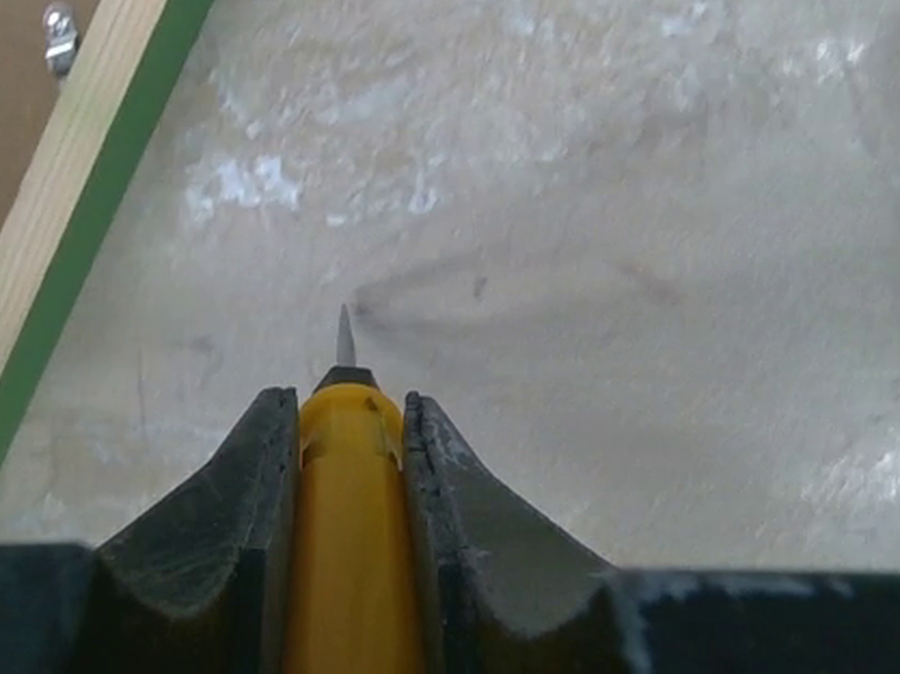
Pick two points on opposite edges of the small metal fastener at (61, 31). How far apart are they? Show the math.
Actual size ≈ 1.8 cm
Edges: (61, 3), (61, 76)
Apparent size = 76 - 3 = 73 px
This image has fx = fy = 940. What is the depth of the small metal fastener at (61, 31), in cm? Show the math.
Depth = focal length · actual size / apparent size = 940 · 1.8 / 73 = 23.2 cm
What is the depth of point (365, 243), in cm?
21.7
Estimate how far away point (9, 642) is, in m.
0.033
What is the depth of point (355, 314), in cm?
22.0
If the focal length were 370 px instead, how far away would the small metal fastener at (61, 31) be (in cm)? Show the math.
Depth = focal length · actual size / apparent size = 370 · 1.8 / 73 = 9.1 cm
